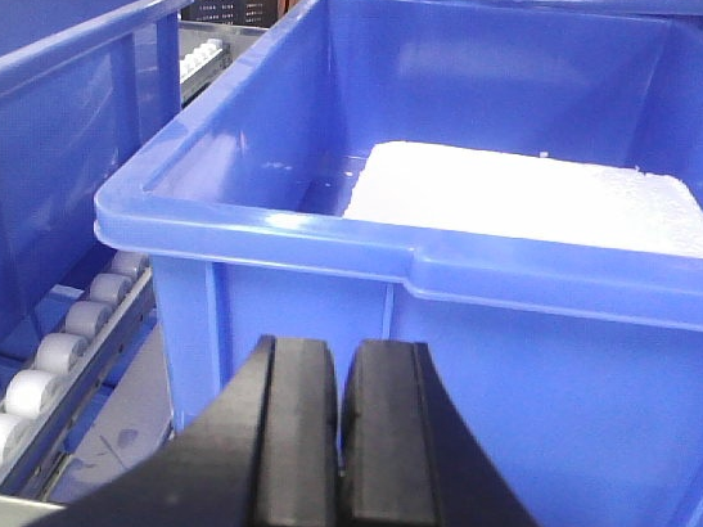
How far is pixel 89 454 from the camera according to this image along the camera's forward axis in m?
0.305

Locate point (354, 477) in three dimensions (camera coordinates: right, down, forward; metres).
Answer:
(0.000, 0.027, 0.081)

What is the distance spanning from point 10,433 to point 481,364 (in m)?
0.261

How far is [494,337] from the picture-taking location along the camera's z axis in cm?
23.6

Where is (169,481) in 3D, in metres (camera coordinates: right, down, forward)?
(-0.021, 0.025, 0.073)

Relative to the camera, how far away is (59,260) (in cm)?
44.9

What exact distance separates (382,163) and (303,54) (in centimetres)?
11.9

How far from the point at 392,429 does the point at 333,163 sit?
590 mm

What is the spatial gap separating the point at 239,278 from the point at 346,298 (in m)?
0.040

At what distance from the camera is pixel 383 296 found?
229 millimetres

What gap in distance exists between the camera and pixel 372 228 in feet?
0.702

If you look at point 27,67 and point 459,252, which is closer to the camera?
point 459,252

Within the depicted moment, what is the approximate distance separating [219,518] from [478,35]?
0.615 metres

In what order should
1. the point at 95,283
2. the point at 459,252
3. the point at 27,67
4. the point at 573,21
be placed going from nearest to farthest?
the point at 459,252
the point at 27,67
the point at 95,283
the point at 573,21

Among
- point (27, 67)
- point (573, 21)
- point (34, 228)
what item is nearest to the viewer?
point (27, 67)

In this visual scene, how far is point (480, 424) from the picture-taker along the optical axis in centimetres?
26.4

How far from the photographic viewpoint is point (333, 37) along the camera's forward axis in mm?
626

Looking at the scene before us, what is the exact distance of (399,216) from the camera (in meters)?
0.422

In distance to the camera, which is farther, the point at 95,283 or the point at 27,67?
the point at 95,283

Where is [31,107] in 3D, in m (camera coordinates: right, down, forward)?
(-0.196, -0.096, 0.381)

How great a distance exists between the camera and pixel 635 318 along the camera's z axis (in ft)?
0.666

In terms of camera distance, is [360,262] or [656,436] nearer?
[360,262]

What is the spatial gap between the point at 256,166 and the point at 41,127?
0.460 feet
